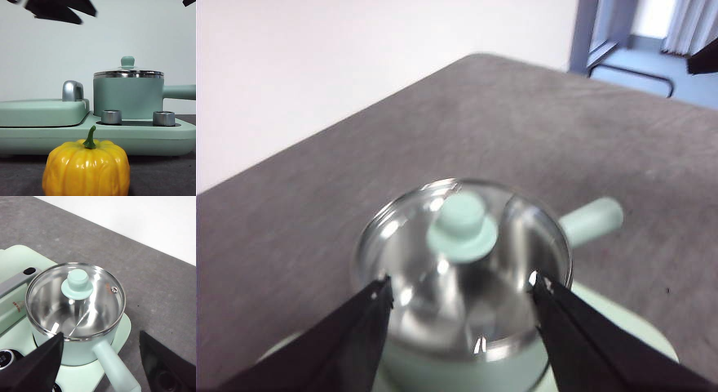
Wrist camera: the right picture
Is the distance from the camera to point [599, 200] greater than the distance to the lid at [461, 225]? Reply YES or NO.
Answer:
YES
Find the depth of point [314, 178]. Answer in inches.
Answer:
23.0 inches
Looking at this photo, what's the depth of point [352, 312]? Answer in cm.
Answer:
9.4 centimeters
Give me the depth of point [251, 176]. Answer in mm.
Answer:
593 millimeters
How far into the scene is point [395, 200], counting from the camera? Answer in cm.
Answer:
30.7 centimeters
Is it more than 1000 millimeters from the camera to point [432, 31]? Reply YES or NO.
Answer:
NO
